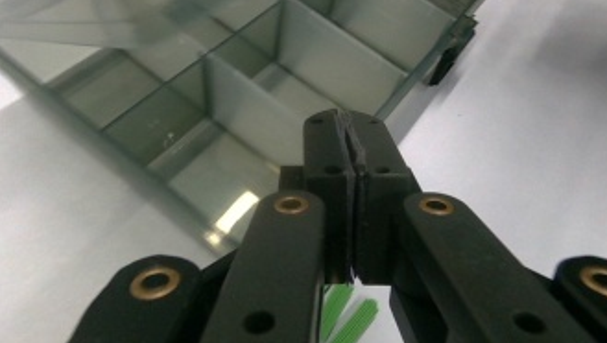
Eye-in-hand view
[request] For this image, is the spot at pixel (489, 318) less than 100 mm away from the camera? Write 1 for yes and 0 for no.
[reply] 1
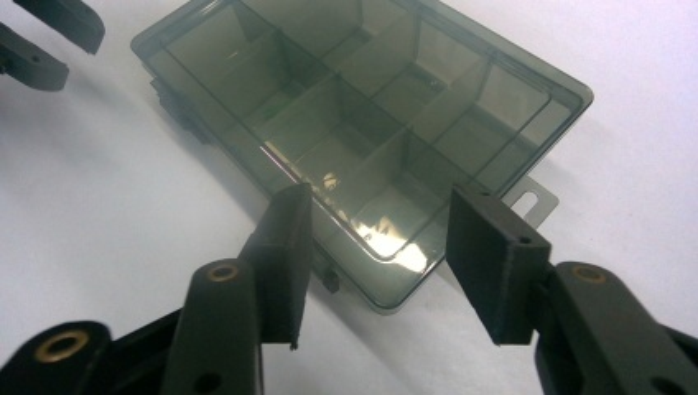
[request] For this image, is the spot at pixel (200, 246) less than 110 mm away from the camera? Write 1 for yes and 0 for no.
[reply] 0
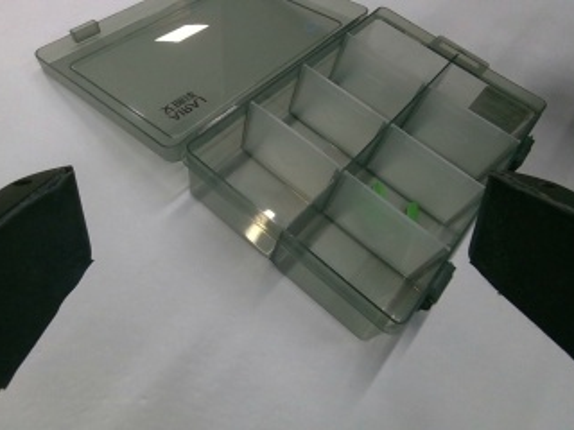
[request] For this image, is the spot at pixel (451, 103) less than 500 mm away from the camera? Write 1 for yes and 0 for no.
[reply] 1
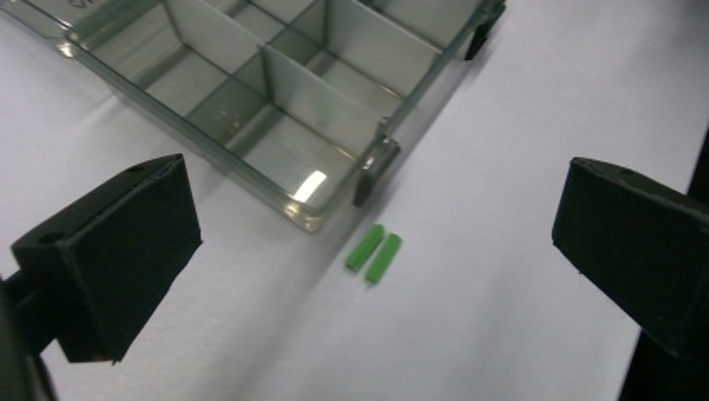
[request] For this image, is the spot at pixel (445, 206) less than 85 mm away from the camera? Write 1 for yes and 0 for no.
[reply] 0
